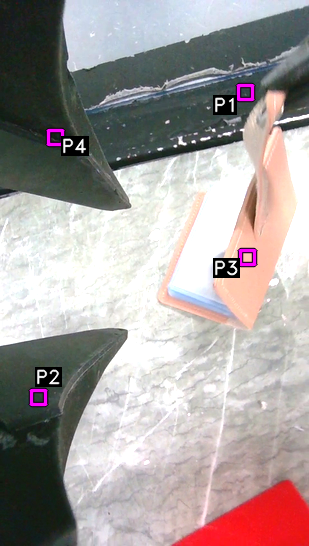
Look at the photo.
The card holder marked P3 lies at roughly 153 mm from the camera.
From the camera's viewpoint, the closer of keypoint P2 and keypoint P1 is keypoint P2.
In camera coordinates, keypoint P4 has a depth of 74 mm.
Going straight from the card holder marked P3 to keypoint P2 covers 125 mm.
